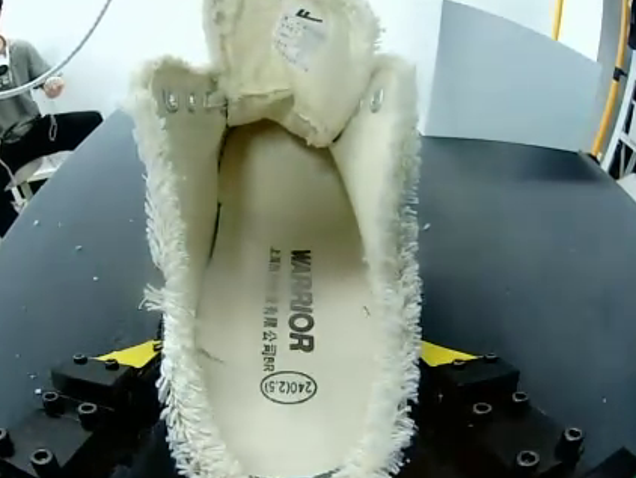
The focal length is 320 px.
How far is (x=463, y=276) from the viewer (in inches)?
6.37

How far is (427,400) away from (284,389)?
0.142ft

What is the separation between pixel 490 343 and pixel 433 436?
8.1cm

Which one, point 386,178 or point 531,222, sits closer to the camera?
point 386,178

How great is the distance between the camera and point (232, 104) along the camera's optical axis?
5.62 inches

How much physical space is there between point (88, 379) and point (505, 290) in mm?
189

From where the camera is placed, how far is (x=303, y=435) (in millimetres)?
80

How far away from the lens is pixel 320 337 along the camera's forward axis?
107 millimetres

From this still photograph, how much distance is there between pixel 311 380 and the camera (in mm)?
94

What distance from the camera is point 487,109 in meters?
0.283

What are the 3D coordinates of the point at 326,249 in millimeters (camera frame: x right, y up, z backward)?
(4, -4, -136)

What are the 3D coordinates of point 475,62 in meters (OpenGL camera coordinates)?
(0.157, 0.168, -0.247)

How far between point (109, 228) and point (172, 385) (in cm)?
14.7

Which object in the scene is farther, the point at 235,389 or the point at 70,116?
the point at 70,116

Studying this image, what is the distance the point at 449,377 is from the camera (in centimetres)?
7.2

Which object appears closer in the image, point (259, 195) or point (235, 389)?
point (235, 389)

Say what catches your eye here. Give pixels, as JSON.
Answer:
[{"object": "tongue", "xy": [290, 47]}]

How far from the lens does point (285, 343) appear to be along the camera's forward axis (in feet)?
0.344
